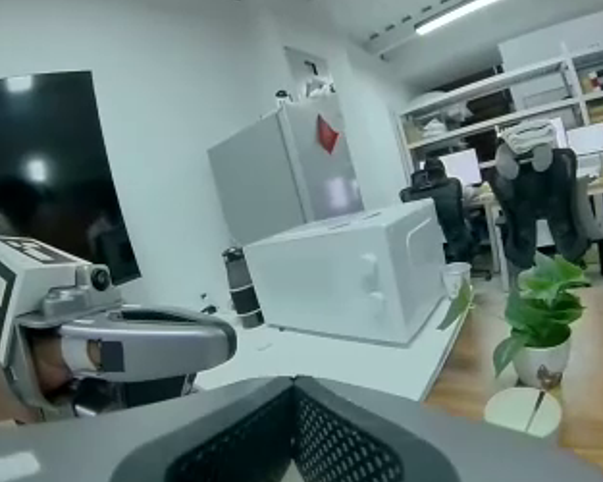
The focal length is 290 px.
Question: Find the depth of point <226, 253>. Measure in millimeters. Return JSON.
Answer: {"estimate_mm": 871}

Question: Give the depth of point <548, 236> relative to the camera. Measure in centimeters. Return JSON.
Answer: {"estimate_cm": 138.0}

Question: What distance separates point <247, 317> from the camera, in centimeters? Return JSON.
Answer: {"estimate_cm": 88.5}

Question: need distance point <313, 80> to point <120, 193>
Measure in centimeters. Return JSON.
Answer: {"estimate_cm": 158.9}

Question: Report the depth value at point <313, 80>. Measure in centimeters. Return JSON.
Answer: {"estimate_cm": 201.4}

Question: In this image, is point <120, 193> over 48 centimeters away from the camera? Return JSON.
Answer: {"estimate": true}

